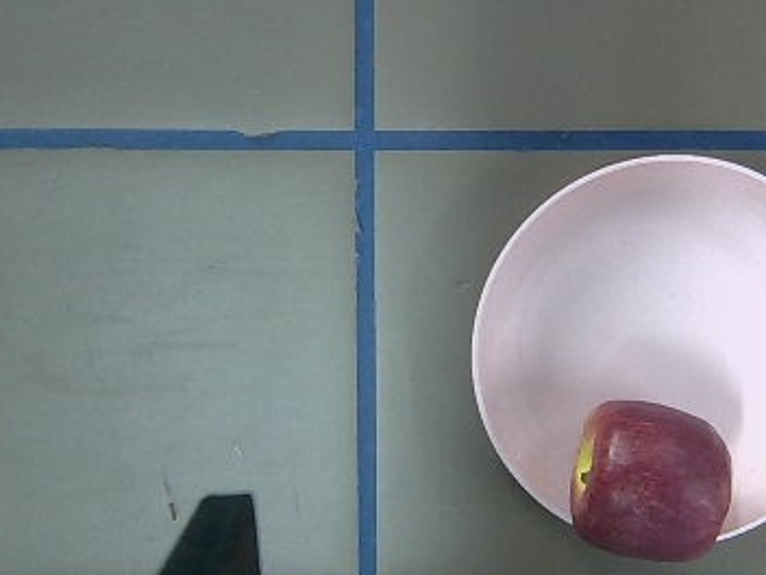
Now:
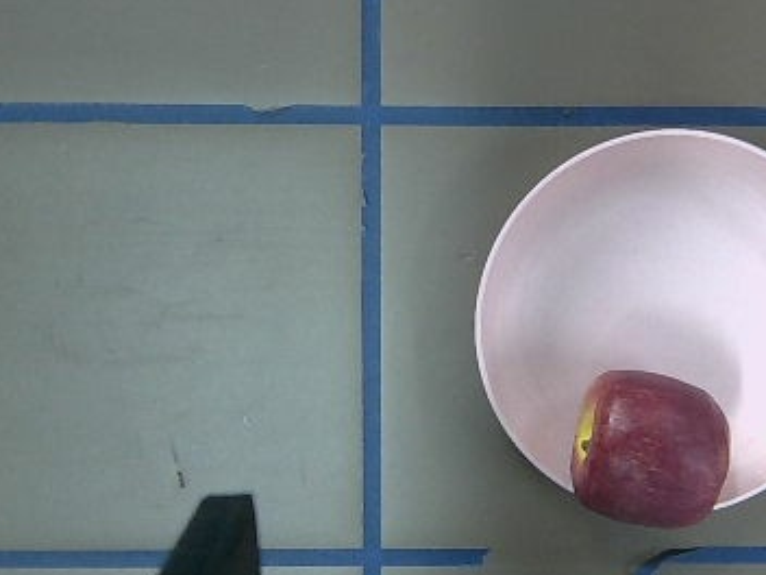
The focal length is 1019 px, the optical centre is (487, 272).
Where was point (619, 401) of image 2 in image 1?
[618, 434]
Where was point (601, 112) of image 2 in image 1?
[599, 136]
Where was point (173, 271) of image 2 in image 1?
[163, 299]
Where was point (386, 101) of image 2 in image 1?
[380, 126]
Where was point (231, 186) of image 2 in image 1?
[223, 213]
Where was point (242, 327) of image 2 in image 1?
[234, 356]
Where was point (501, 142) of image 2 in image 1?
[498, 168]
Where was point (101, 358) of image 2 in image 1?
[90, 388]
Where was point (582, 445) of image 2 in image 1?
[581, 477]
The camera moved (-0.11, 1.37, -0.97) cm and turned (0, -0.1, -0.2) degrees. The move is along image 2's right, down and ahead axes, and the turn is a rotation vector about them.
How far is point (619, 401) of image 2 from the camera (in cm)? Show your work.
Match in image 1: (618, 434)
Lens distortion: small
Without the rotation = (618, 434) rotated by (0, 0.1, 0.2) degrees = (619, 434)
Shift in y = 434 - 401 = 33 px
Pixels from centre = 434 - 272 = 162 px
Depth = (focal length * move down - pixels from centre * move ahead) / shift = (1019 * 1.37 - 162 * (-0.97)) / 33 = (1396.03 - (-157.14)) / 33 = 1553.17 / 33 = 47.1 cm
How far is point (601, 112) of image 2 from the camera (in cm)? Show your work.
Match in image 1: (599, 136)
Lens distortion: small
Without the rotation = (599, 136) rotated by (0, 0.1, 0.2) degrees = (601, 136)
Shift in y = 136 - 112 = 24 px
Pixels from centre = 136 - 272 = -136 px
Depth = (focal length * move down - pixels from centre * move ahead) / shift = (1019 * 1.37 - (-136) * (-0.97)) / 24 = (1396.03 - 131.92) / 24 = 1264.11 / 24 = 52.7 cm
